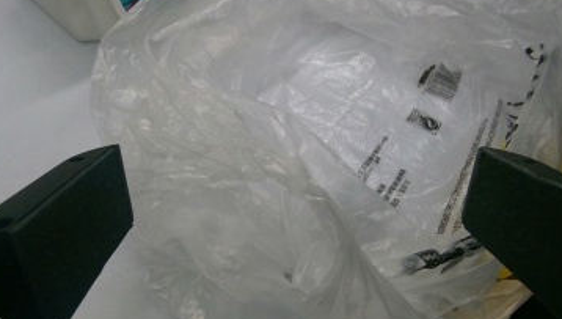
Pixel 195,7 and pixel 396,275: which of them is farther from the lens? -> pixel 195,7
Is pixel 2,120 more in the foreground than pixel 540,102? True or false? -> false
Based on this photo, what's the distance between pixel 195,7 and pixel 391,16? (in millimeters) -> 153 mm
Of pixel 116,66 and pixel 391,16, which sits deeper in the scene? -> pixel 391,16
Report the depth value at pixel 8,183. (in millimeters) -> 187 mm
